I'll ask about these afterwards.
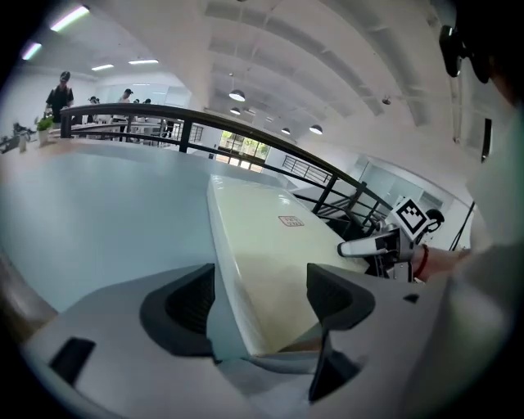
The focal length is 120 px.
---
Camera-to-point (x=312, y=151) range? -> approx. 5.50 m
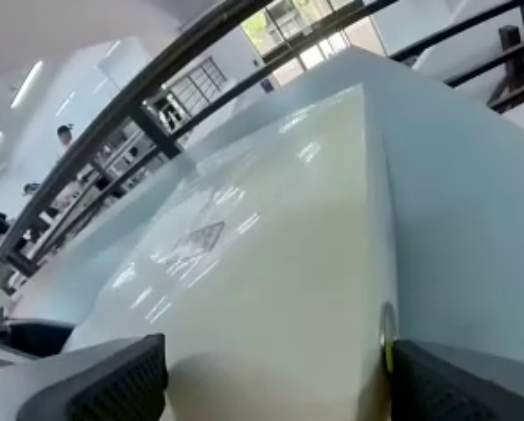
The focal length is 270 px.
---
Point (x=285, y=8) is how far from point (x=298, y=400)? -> approx. 7.20 m
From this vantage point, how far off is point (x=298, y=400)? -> approx. 0.07 m
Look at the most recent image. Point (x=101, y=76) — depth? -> approx. 4.42 m
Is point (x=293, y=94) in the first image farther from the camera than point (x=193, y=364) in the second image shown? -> yep
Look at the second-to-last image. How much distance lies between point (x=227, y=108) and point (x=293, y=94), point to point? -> approx. 3.31 m
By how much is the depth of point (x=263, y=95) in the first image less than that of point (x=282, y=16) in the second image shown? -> 1.83 m
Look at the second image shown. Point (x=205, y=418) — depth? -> approx. 0.08 m
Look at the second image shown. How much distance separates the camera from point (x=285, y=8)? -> approx. 5.45 m
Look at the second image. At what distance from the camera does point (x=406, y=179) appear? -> approx. 0.19 m
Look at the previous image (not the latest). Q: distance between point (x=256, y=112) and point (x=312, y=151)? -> approx. 3.19 m
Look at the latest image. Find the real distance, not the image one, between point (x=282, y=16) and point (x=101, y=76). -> approx. 4.20 m
